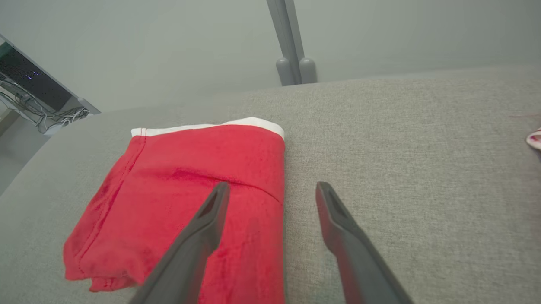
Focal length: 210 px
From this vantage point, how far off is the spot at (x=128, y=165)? Relative to the camera, the spot at (x=128, y=165) sits at a depth of 19.3 centimetres.
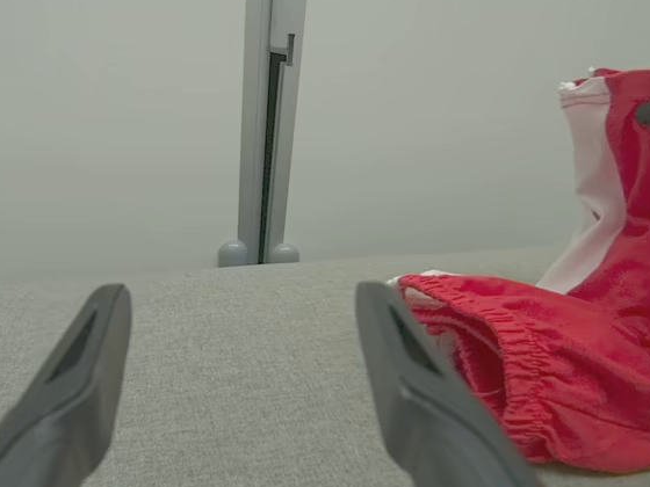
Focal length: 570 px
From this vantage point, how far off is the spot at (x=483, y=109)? Relative to the camera, the spot at (x=483, y=109) sits at a depth of 78.8 centimetres.
